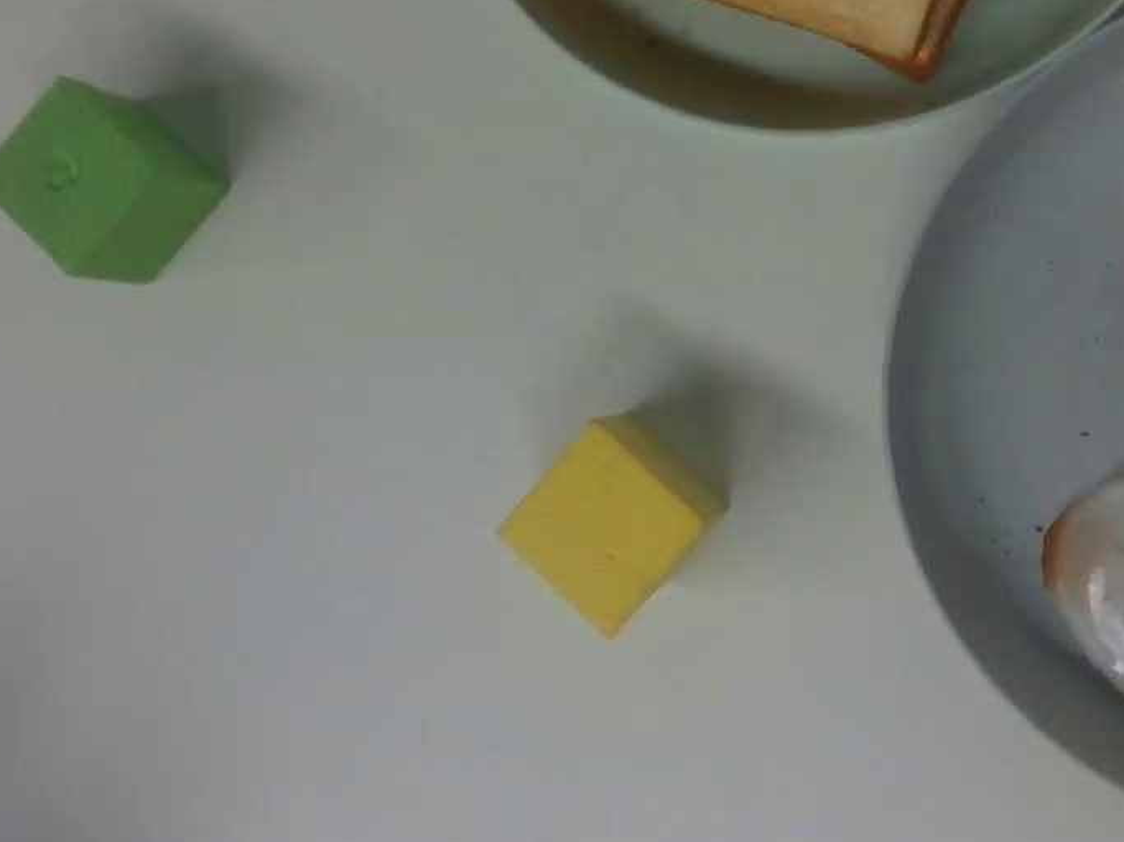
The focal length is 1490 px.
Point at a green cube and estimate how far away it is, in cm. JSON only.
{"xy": [94, 178], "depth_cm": 35.0}
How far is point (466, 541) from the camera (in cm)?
36.8
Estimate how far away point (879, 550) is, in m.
0.350
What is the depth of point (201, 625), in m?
0.379
